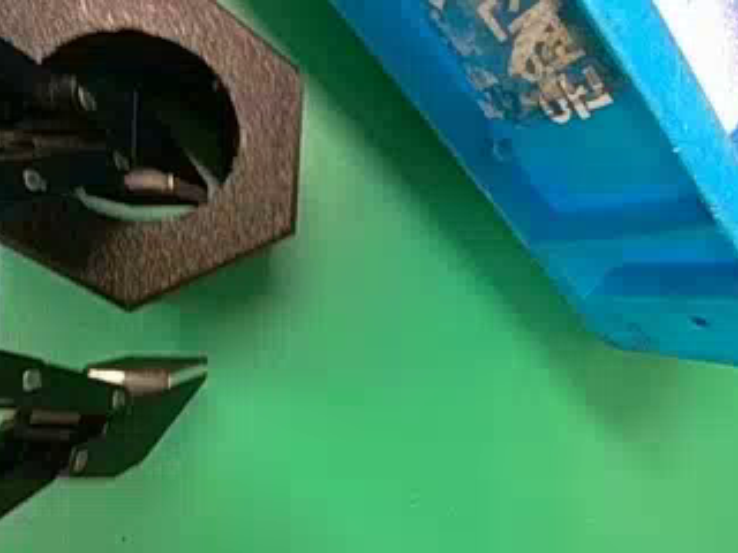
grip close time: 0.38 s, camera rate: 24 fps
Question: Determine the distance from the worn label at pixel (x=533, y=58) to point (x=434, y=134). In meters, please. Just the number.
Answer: 0.059

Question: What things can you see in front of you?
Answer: A brown hexagonal ring, a blue plastic object, a green surface and black gripper fingers

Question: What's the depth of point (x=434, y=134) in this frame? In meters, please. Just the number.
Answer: 0.218

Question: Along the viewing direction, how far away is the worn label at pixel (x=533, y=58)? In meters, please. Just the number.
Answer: 0.168

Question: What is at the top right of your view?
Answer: A blue plastic object, possibly a bin

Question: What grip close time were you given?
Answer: 0.38 s

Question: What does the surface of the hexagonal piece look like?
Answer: It is brown with a fine, streaky, grainy texture.

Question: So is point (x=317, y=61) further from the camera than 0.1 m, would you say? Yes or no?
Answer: yes

